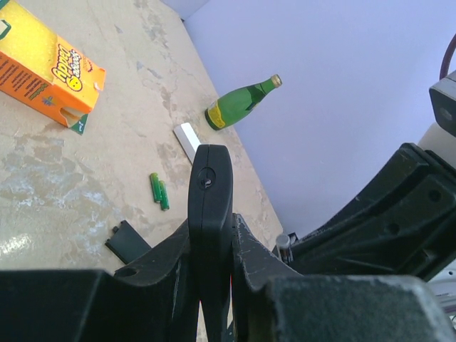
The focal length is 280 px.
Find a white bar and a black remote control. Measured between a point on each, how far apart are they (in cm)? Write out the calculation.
White bar: at (187, 139), depth ≈ 49.6 cm
Black remote control: at (129, 242), depth ≈ 31.1 cm
Gap in the image plane ≈ 14.3 cm
Depth gap = 49.6 - 31.1 = 18.5 cm
Straight-line distance = sqrt(gap in the image plane^2 + depth gap^2) = sqrt(14.3^2 + 18.5^2) = 23.4 cm
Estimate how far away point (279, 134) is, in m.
0.789
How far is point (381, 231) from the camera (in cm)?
18.7
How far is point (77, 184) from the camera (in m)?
0.291
